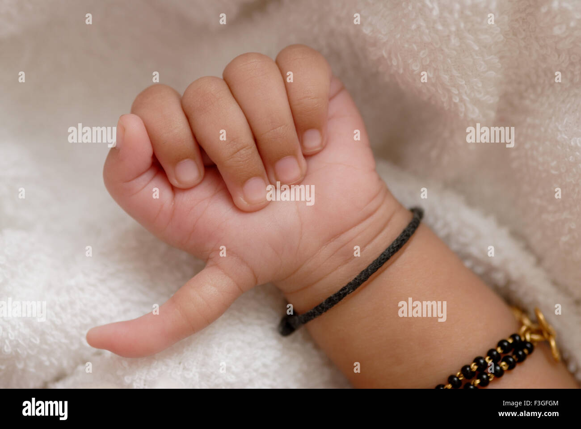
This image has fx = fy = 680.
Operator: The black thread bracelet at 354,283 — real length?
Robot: about 36 mm
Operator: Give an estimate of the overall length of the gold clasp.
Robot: about 14 mm
